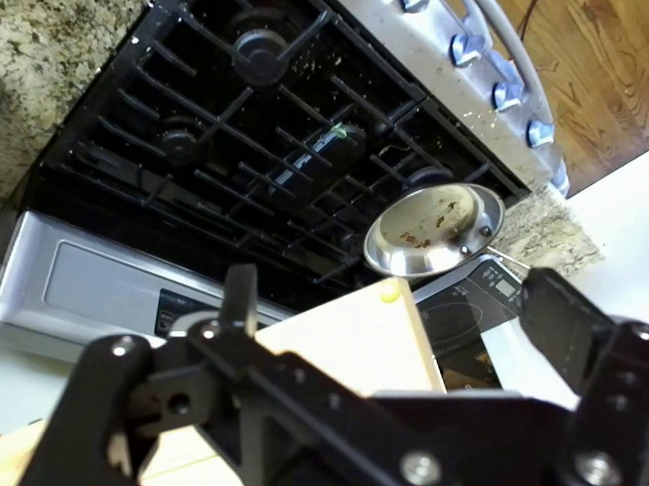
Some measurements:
how far away is the spot at (245, 260) from the camera in this shot
Report lengths in inches. Format: JSON
Answer:
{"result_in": 39.6}
Do you think the spot at (233, 103) or the spot at (512, 181) is closer to the camera? Format: JSON
Answer:
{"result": "spot at (233, 103)"}
which of the spot at (43, 221) and the spot at (232, 214) does the camera see from farther away
Format: JSON
Answer:
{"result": "spot at (232, 214)"}
How far away does the spot at (382, 226) sit from the point where this was shot, in inches? Format: JSON
Answer:
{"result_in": 38.2}
Estimate the camera's range to the spot at (21, 337). Report lengths in inches. Format: JSON
Answer:
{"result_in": 24.3}
Now find how far the spot at (382, 226) is from the spot at (43, 221). Report lengths in inches. Format: JSON
Answer:
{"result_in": 23.0}
